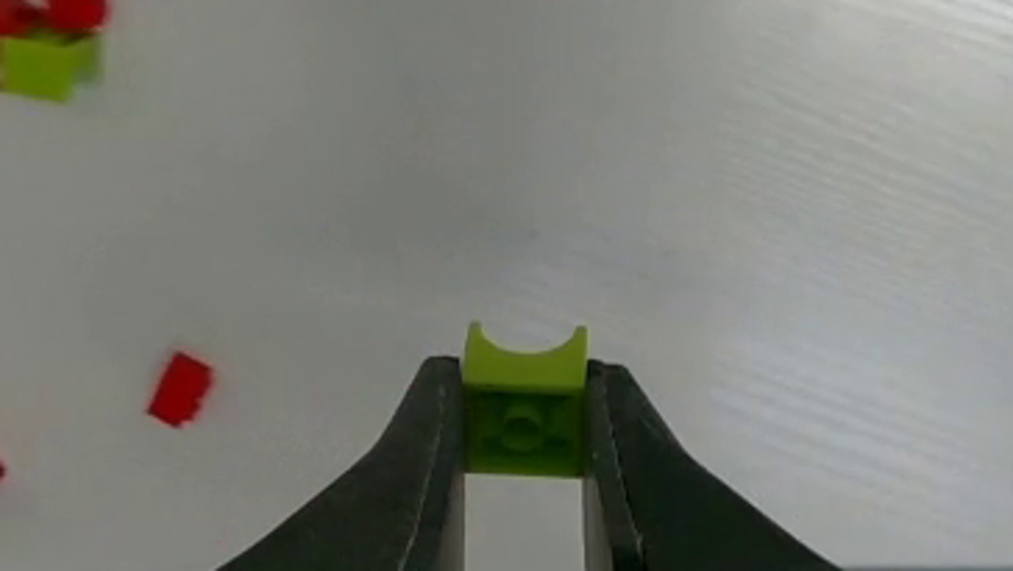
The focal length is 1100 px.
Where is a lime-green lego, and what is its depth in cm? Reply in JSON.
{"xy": [524, 394], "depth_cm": 13.4}
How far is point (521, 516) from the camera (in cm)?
27.8
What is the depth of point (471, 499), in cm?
27.8
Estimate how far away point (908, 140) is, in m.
0.234
